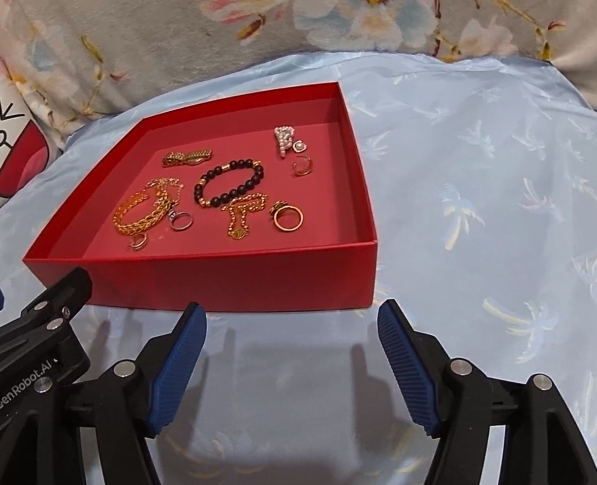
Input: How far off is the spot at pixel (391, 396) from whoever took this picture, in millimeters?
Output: 123 millimeters
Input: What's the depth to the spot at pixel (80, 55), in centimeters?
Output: 36.9 centimeters
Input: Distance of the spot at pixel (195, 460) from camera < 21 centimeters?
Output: yes
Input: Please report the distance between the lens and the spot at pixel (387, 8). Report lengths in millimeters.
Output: 345 millimeters
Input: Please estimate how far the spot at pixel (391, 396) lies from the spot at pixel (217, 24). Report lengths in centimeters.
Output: 50.7 centimeters
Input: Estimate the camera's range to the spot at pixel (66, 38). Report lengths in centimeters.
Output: 33.2 centimeters
